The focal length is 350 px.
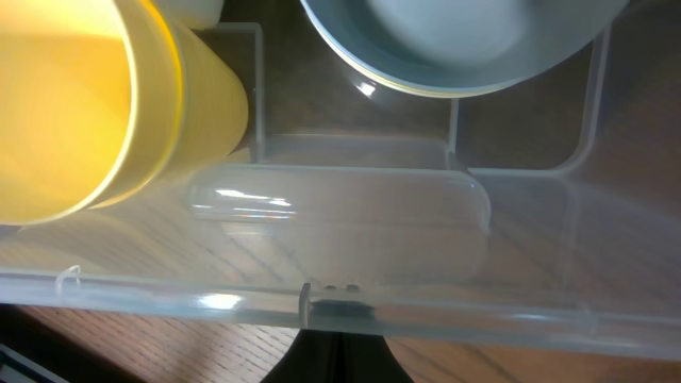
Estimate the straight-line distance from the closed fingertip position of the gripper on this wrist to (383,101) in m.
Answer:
0.13

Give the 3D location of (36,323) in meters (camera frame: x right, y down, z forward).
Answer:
(-0.208, 0.093, 0.236)

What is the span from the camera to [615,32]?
17.0cm

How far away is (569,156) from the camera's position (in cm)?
18.2

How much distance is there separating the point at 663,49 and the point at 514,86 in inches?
2.78

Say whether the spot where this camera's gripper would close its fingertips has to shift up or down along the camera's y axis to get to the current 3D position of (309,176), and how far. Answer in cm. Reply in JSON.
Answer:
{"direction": "up", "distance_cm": 4.2}

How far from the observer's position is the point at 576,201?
7.18 inches

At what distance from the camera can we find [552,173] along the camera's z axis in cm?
18.4

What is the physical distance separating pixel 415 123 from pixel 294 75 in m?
0.07

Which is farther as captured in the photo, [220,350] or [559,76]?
[220,350]

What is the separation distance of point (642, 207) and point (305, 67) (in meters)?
0.19

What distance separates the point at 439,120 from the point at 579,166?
3.05 inches

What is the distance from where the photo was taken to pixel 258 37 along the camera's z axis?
182 millimetres

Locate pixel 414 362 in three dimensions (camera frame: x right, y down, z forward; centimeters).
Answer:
(4.7, 10.6, 21.1)

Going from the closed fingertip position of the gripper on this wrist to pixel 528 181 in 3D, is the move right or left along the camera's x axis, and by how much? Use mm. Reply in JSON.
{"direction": "right", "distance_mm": 103}

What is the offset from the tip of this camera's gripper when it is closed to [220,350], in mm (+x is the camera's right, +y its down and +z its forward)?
(-76, 70, 130)

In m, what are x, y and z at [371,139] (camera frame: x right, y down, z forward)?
(0.019, -0.027, 0.190)

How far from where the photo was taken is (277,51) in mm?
182

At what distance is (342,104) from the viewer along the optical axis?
187 mm

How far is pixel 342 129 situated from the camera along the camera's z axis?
0.19 metres

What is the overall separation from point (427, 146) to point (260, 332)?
0.15 metres

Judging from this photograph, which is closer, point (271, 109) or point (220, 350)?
point (271, 109)

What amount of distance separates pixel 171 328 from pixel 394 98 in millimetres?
202

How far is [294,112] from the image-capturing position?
0.619ft

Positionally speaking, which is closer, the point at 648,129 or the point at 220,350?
the point at 648,129
